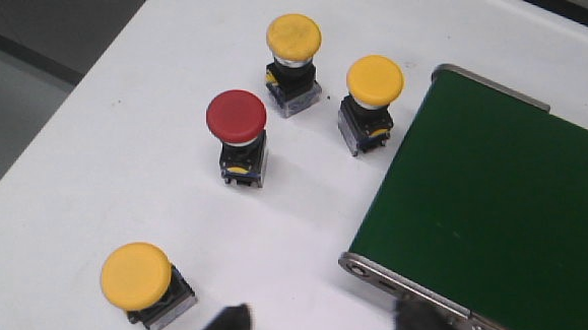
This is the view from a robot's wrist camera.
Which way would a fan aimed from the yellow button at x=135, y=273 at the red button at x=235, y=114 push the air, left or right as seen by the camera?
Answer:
right
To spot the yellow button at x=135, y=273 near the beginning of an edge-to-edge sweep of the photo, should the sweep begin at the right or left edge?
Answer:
left
